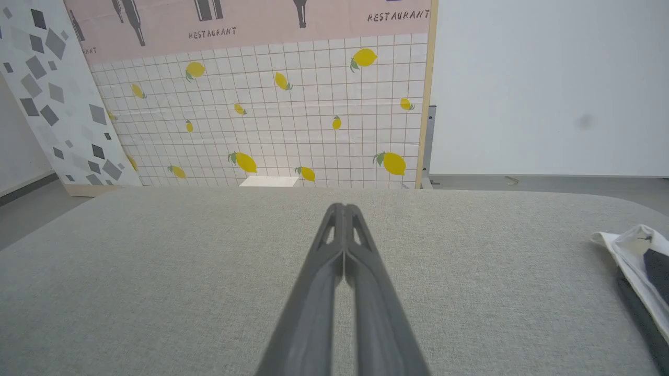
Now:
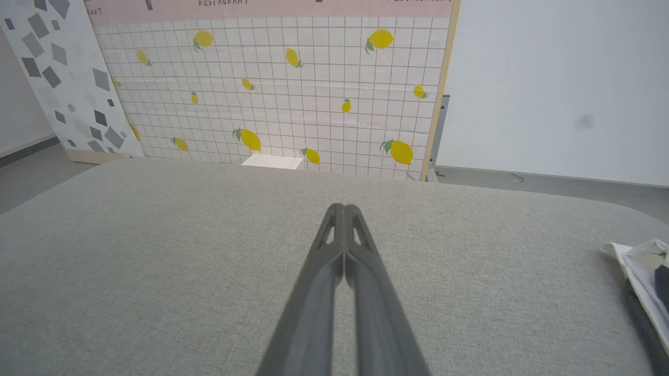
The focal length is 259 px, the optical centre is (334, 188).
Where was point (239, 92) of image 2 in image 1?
[232, 117]
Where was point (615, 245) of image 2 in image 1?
[604, 234]
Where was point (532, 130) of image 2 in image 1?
[520, 133]
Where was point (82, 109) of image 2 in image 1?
[80, 145]
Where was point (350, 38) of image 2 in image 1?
[335, 59]
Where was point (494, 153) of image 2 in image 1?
[485, 157]
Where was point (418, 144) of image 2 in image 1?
[409, 154]
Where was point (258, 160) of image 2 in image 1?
[254, 181]
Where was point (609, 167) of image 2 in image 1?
[600, 163]
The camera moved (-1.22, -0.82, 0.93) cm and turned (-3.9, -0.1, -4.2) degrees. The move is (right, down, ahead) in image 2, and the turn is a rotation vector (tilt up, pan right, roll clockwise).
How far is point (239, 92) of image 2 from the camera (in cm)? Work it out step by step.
Match in image 1: (232, 117)
Lens distortion: small
Corrected for the turn = (232, 117) rotated by (3.9, 0.1, 4.2) degrees = (236, 90)
Parallax in x = 236 − 239 = -3 px, too small to triangulate
Estimated depth ≈ 94.4 cm
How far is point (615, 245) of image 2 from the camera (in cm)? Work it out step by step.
Match in image 1: (604, 234)
Lens distortion: too large to triangulate
Estimated depth ≈ 27.1 cm
